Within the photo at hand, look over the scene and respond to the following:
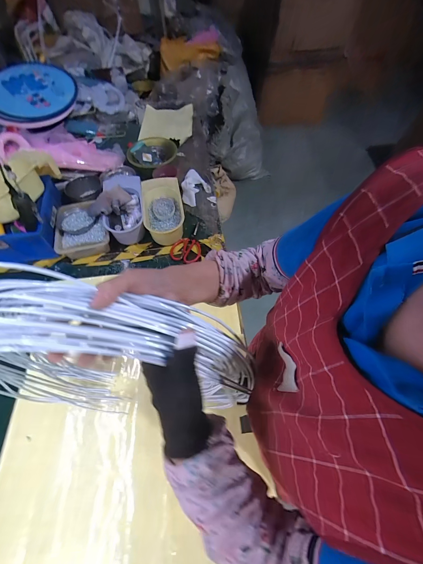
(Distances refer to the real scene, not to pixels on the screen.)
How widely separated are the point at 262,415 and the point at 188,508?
13.2 cm

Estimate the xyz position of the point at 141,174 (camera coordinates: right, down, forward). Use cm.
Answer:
(-31.2, -48.1, 107.6)

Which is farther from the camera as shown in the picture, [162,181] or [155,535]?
[162,181]

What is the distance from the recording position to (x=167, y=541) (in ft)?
1.581

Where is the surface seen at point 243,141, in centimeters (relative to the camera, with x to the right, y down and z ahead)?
(26.5, -117.1, 200.2)

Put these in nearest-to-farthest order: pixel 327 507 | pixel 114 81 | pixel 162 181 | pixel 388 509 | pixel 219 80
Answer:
pixel 388 509, pixel 327 507, pixel 162 181, pixel 114 81, pixel 219 80

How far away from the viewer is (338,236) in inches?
10.02

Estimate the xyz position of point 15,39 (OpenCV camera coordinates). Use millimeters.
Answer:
(-1124, -1392, 1376)

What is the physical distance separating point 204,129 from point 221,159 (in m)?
0.264

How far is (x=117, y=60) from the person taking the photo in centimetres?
139.5

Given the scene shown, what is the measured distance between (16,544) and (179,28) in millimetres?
3022

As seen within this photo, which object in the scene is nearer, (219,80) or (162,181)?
(162,181)

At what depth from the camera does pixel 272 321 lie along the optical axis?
357 mm

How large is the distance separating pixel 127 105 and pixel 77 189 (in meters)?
0.626

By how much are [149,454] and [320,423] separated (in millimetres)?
497

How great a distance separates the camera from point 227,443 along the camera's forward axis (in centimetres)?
26.7

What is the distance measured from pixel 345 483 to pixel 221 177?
1874 millimetres

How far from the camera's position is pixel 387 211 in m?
0.221

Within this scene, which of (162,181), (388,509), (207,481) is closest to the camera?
(388,509)

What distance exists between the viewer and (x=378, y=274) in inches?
7.17

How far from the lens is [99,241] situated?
2.699ft

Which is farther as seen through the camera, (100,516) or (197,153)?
(197,153)

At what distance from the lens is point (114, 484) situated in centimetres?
53.8
